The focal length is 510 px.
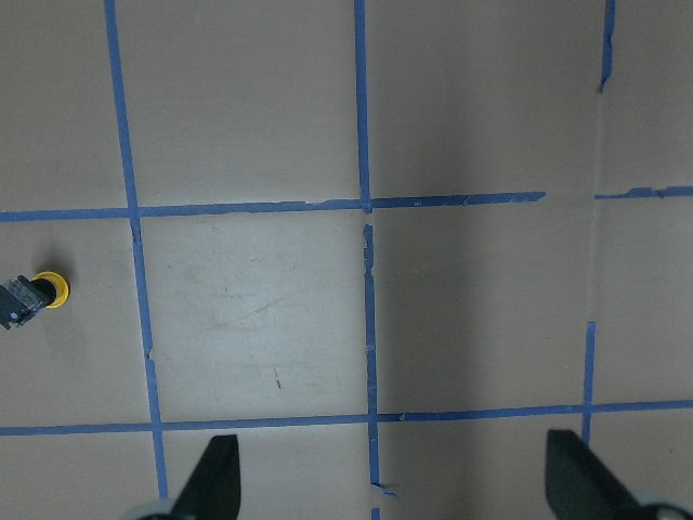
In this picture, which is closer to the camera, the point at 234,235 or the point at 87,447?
the point at 234,235

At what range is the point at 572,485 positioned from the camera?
12.5cm

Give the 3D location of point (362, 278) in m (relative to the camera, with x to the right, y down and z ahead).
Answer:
(0.008, 0.021, 0.540)

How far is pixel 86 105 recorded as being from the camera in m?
0.497

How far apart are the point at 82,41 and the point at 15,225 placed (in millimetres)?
200

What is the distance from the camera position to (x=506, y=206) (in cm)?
52.4

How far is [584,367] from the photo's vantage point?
1.851 ft

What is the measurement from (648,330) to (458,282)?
21.9cm

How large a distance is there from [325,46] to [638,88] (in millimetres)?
311

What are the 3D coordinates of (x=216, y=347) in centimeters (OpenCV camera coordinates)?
(-15.2, 9.6, 55.4)

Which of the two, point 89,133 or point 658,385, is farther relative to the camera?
point 658,385

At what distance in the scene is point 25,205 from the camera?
20.38 inches

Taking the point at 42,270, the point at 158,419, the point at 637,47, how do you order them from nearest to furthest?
the point at 637,47 < the point at 42,270 < the point at 158,419

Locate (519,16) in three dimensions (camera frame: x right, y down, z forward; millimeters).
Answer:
(157, -232, 485)

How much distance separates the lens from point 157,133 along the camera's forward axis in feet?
1.654

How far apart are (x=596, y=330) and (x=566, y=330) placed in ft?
0.106

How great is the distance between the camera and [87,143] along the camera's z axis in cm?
50.5

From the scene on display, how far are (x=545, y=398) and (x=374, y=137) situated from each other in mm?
347

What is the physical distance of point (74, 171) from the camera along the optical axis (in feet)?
1.677

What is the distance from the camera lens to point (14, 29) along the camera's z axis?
1.574 ft

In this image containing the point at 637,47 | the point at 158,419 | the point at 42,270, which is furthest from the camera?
the point at 158,419

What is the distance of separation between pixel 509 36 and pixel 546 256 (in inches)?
8.81

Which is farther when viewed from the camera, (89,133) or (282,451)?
(282,451)
